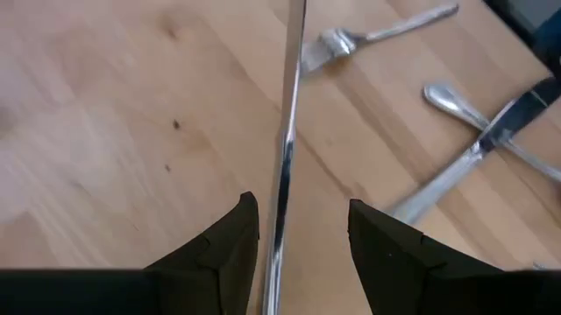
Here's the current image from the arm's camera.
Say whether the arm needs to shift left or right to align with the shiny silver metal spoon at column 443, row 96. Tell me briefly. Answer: Right, that's it.
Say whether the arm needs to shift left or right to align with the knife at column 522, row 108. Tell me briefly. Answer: Right, that's it.
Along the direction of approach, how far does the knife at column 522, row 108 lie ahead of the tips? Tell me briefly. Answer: About 115 mm along the axis.
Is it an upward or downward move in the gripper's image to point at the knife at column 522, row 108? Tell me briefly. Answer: Direction: up.
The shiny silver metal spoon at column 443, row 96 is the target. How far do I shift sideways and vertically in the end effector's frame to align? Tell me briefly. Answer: Shift 107 mm right and 29 mm up.
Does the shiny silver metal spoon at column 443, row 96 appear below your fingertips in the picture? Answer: No.
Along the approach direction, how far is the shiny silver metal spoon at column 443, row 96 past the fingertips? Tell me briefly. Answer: Around 115 mm to go.
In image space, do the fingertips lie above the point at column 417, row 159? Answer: No.
